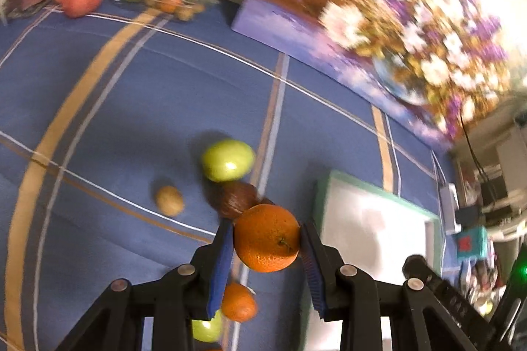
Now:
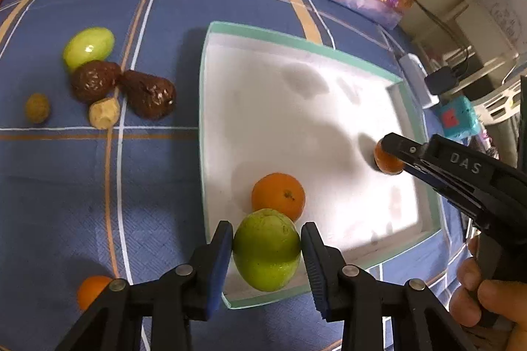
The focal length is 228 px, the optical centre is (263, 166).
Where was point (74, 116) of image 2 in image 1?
[207, 220]
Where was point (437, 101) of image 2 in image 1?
[459, 230]
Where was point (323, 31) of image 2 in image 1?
[395, 169]
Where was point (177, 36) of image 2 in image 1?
[297, 165]
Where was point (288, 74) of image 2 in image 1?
[365, 215]
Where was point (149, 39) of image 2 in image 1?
[276, 160]
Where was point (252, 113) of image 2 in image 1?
[338, 249]
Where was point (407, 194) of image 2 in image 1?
hidden
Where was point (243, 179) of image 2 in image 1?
hidden
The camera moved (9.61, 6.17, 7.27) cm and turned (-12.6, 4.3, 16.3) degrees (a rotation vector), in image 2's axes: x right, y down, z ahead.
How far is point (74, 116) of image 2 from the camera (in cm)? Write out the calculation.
Same point in image 1: (207, 220)
Lens distortion: too large to triangulate
Estimated depth ≈ 13.4 cm
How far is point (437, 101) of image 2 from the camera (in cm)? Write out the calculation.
Same point in image 1: (459, 230)
Lens distortion: too large to triangulate
Estimated depth ≈ 35.3 cm
